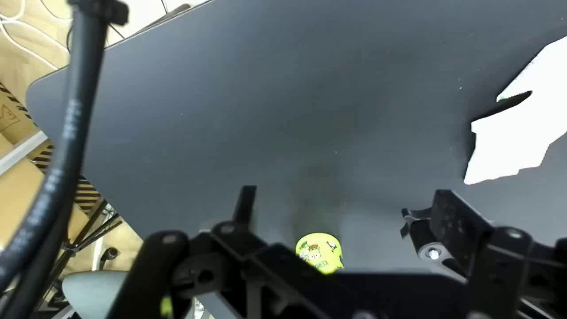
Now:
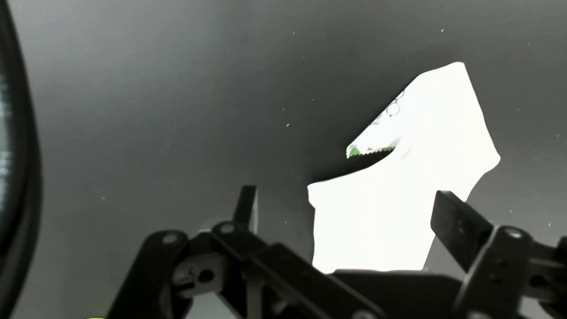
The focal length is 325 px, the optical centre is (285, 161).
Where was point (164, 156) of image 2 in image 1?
[378, 119]
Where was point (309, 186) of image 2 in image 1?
[472, 122]
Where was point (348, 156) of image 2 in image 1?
[497, 100]
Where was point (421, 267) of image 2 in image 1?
[537, 165]
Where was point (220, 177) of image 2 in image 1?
[412, 126]
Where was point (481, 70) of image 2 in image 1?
out of view
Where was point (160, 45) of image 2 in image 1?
[389, 54]
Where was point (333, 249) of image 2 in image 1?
[481, 161]
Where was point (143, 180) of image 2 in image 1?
[362, 136]
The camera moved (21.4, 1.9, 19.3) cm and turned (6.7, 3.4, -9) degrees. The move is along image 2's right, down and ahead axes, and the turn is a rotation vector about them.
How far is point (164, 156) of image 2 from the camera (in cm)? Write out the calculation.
Match in image 1: (378, 119)
Lens distortion: small
Without the rotation = (378, 119) rotated by (-6.7, -3.4, 9) degrees = (359, 171)
Parallax in x = 359 - 164 = 195 px
Pixels from centre = 359 - 285 = 74 px
Depth = (focal length * move right - pixels from centre * move ahead) / parallax = (325 * 21.4 - 74 * 19.3) / 195 = (6955 - 1428.2) / 195 = 5526.8 / 195 = 28.3 cm
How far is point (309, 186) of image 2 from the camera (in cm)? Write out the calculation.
Match in image 1: (472, 122)
Lens distortion: small
Without the rotation = (472, 122) rotated by (-6.7, -3.4, 9) degrees = (448, 188)
Parallax in x = 448 - 309 = 139 px
Pixels from centre = 448 - 285 = 163 px
Depth = (focal length * move right - pixels from centre * move ahead) / parallax = (325 * 21.4 - 163 * 19.3) / 139 = (6955 - 3145.9) / 139 = 3809.1 / 139 = 27.4 cm
